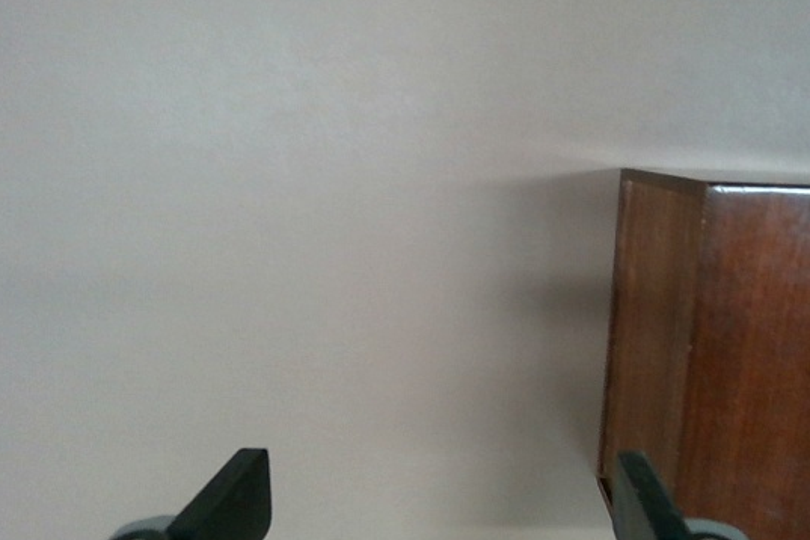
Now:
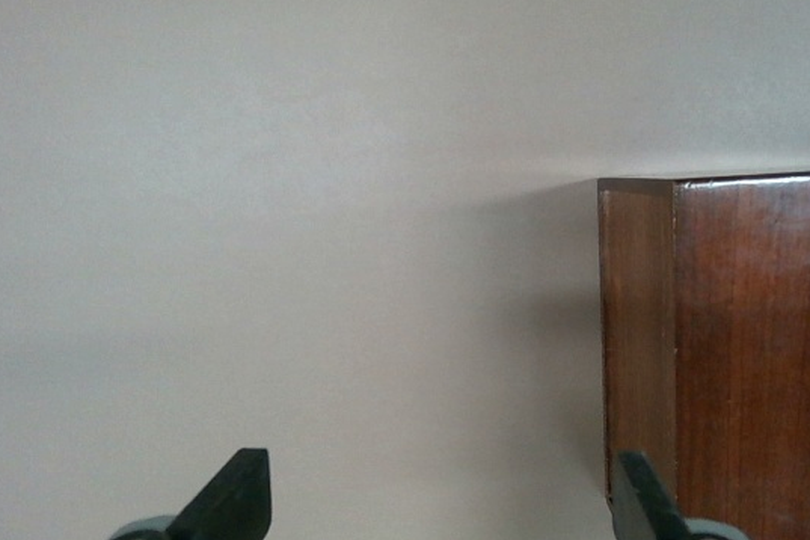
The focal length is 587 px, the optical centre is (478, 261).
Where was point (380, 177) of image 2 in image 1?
[406, 146]
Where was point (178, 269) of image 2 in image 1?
[197, 220]
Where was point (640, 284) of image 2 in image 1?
[657, 278]
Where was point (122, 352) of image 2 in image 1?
[136, 297]
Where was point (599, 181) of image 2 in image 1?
[623, 171]
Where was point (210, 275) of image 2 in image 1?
[229, 229]
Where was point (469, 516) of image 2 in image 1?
[463, 484]
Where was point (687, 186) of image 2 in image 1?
[719, 189]
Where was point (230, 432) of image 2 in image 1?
[235, 388]
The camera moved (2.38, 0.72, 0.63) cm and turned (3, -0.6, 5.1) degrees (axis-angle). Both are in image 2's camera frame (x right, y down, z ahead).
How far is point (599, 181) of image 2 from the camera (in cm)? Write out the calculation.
Same point in image 1: (623, 171)
Lens distortion: small
Corrected for the turn = (623, 171) rotated by (-3, 0.6, -5.1) degrees = (621, 189)
Parallax in x = 621 − 599 = 22 px
Pixels from centre = 621 − 478 = 143 px
Depth = (focal length × move right − pixels from centre × move ahead) / parallax = (587 × 2.38 − 143 × 0.63) / 22 = (1397.06 − 90.09) / 22 = 1306.97 / 22 = 59.4 cm
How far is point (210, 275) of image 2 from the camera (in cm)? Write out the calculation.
Same point in image 1: (229, 229)
Lens distortion: small
Corrected for the turn = (229, 229) rotated by (-3, 0.6, -5.1) degrees = (236, 282)
Parallax in x = 236 − 210 = 26 px
Pixels from centre = 236 − 478 = -242 px
Depth = (focal length × move right − pixels from centre × move ahead) / parallax = (587 × 2.38 − (-242) × 0.63) / 26 = (1397.06 − (-152.46)) / 26 = 1549.52 / 26 = 59.6 cm
